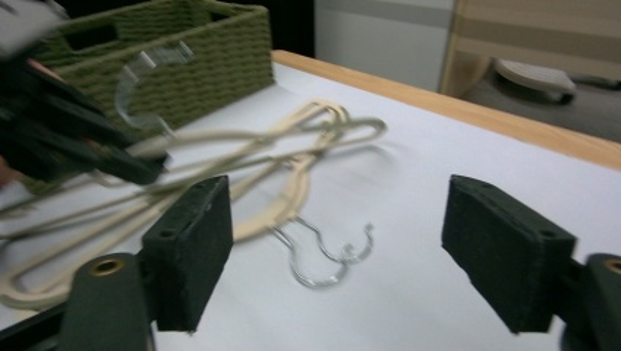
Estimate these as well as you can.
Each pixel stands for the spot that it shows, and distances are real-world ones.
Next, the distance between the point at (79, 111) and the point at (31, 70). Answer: 3.7 cm
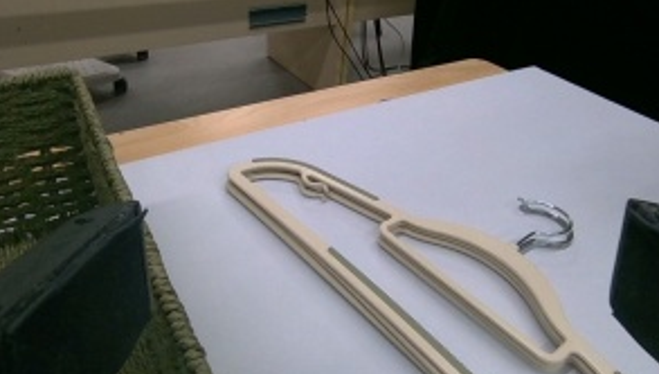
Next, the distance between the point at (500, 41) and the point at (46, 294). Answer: 145.5 cm
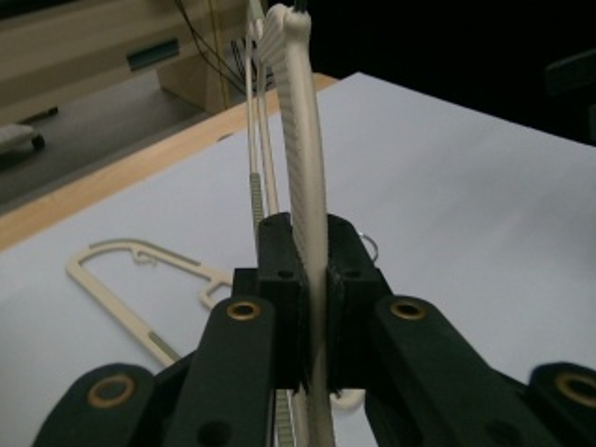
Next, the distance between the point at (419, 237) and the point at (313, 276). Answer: 32.6 cm
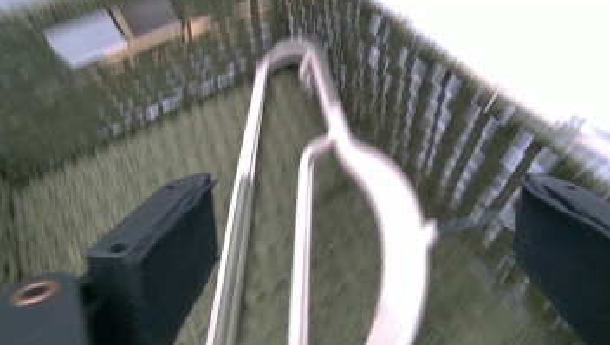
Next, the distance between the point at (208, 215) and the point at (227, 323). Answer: 14.9 cm
